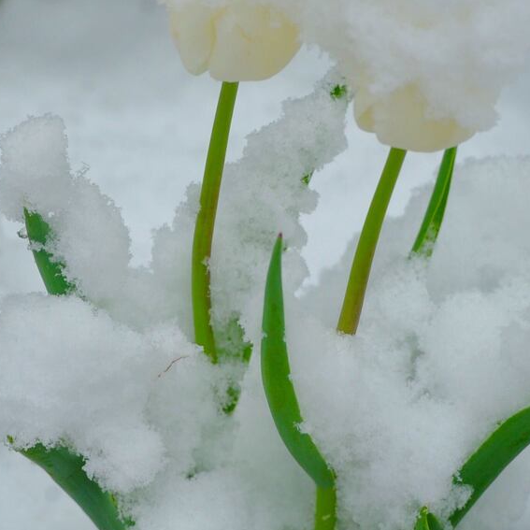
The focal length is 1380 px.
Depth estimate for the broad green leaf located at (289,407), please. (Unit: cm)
approximately 49cm

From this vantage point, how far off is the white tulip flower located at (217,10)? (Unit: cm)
approximately 44cm

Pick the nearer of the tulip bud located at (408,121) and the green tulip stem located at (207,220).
the tulip bud

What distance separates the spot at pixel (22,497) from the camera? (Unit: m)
approximately 0.70m

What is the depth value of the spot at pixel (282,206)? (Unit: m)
approximately 0.55m

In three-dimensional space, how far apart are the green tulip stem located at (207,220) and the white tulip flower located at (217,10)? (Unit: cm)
approximately 10cm

